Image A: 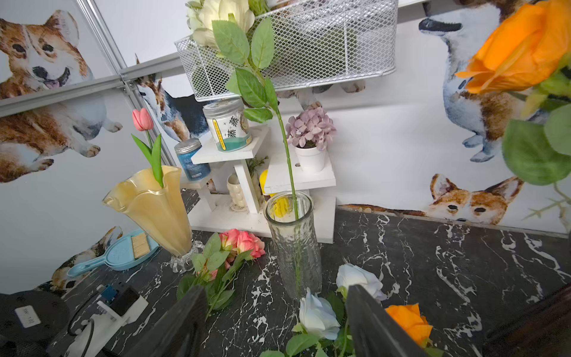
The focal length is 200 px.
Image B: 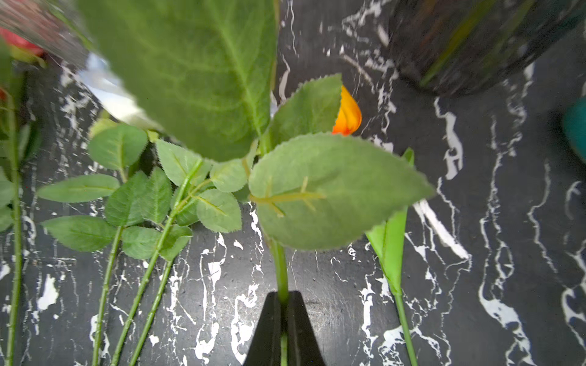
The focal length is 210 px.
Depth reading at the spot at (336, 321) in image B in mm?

186 mm.

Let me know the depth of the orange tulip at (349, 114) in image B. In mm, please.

156 mm.

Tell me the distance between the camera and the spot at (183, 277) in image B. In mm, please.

214 mm.

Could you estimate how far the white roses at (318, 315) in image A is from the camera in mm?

299 mm.

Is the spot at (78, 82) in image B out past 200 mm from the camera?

Yes.

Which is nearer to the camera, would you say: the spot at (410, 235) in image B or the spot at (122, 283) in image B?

The spot at (410, 235) in image B.

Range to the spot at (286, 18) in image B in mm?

201 mm.

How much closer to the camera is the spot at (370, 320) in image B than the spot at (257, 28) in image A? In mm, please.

83 mm.

